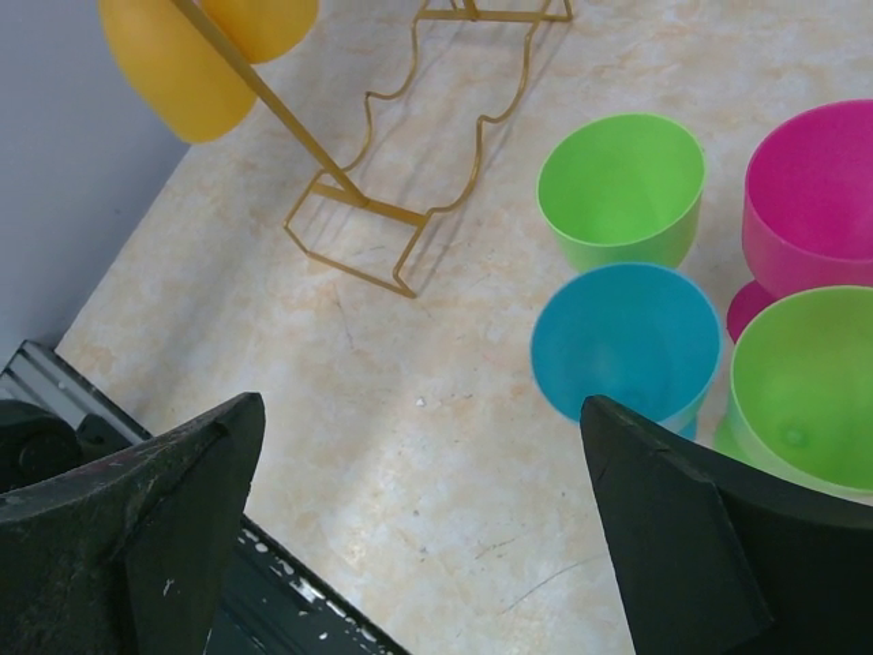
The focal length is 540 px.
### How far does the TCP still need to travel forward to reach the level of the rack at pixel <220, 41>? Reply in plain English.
Looks like 0.292 meters.

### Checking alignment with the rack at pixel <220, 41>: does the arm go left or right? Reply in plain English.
Left.

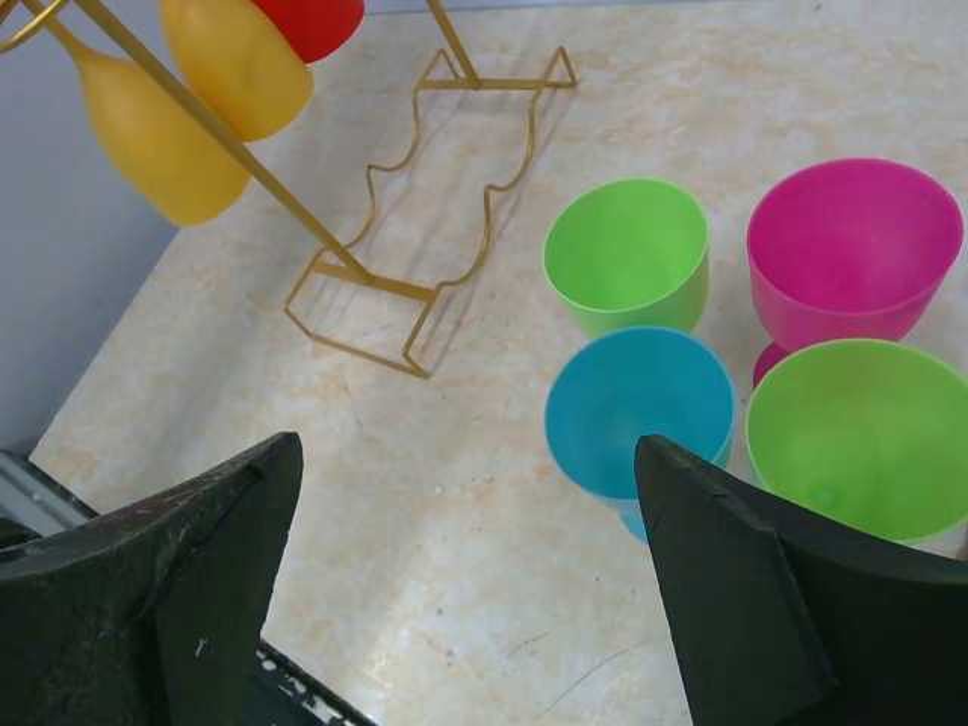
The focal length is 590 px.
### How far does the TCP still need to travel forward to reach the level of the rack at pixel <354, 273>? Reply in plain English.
Looks like 0.308 meters.

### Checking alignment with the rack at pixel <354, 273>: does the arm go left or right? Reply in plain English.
Left.

